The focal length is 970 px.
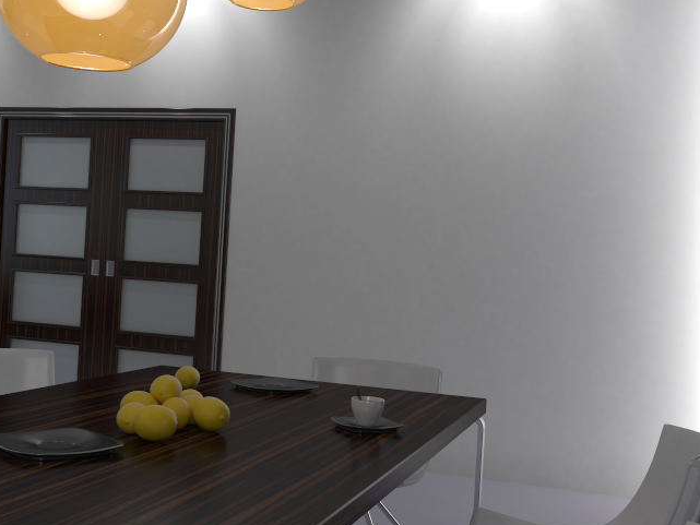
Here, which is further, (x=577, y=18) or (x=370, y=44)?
(x=370, y=44)

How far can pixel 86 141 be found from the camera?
6248mm

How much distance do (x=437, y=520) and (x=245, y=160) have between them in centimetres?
250

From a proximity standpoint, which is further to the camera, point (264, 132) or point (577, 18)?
point (264, 132)

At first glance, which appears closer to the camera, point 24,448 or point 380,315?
point 24,448

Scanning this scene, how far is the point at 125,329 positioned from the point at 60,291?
1.75ft

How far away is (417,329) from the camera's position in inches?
219

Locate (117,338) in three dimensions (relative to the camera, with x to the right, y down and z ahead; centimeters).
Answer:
(-149, 49, 615)

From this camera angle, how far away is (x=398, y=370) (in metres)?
3.70

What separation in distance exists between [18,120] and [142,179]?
102cm

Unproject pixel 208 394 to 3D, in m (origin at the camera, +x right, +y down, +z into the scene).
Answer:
(-0.40, 0.37, 2.72)

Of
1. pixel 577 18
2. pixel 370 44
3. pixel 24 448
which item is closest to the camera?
pixel 24 448

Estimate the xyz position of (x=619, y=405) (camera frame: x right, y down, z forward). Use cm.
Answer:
(144, 76, 522)

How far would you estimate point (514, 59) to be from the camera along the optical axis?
5407 mm

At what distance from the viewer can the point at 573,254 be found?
530 cm

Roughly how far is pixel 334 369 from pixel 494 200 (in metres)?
2.04

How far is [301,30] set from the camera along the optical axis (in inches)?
227

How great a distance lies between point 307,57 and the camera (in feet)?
18.9

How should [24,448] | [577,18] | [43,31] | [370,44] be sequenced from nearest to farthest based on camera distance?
[43,31] → [24,448] → [577,18] → [370,44]

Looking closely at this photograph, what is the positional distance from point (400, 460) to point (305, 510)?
1.55ft

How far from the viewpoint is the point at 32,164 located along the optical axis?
20.9 ft

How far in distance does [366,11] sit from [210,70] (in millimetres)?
1041

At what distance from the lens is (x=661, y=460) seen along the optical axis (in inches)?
101
